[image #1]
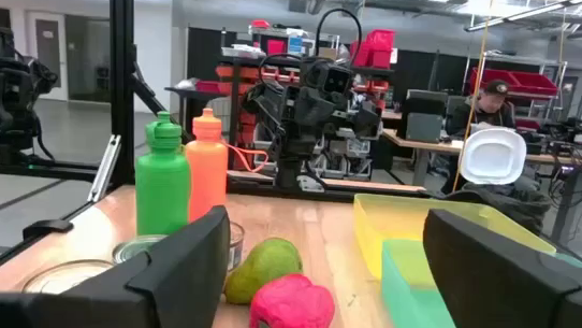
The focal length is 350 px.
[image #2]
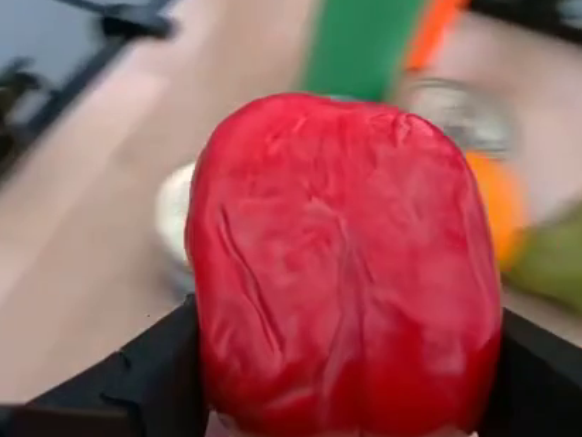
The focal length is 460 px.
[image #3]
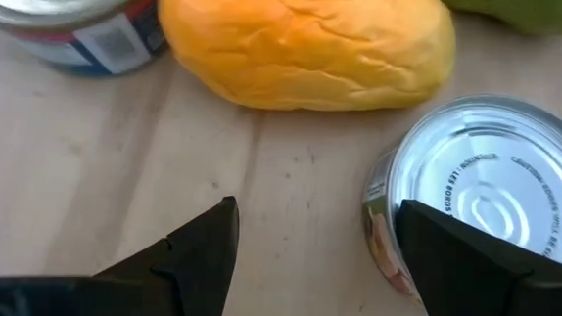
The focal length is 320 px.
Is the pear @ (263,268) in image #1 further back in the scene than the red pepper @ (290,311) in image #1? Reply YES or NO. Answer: YES.
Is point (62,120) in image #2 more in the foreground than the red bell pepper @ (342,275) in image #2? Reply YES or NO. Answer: NO.
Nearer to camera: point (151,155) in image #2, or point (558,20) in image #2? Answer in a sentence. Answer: The nearer one is point (151,155) in image #2.
